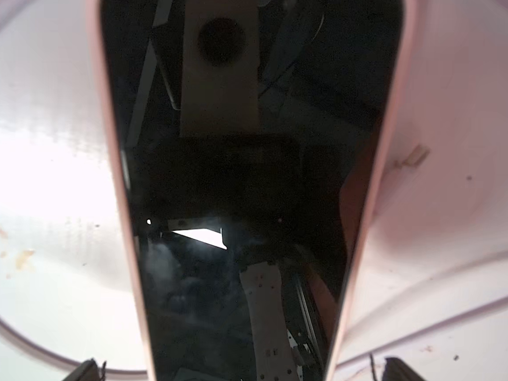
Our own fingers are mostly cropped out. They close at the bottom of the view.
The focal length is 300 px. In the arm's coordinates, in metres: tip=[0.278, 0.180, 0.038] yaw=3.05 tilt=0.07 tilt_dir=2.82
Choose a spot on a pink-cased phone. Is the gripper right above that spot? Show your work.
Pink-cased phone: pixel (244, 178)
Going straight down, the gripper lands at: (234, 326)
Gap right in the picture: about 0.003 m
Gap up in the picture: about 0.056 m
Picture right, in the arm's axes = (cos(yaw), sin(yaw)) = (cos(3.05), sin(3.05)) = (-0.996, 0.091)
Picture up, in the arm's axes = (-sin(yaw), cos(yaw)) = (-0.091, -0.996)
Move = gap right * picture right + gap up * picture up = 0.003 * (-0.996, 0.091) + 0.056 * (-0.091, -0.996) = (-0.008, -0.056) m
Target = tip + move = (0.278, 0.180) + (-0.008, -0.056) = (0.270, 0.124) m
Length of the move = sqrt((-0.008)^2 + (-0.056)^2) = 0.057 m
Lined up (within 0.02 m)? 0.057 >= 0.02, so no
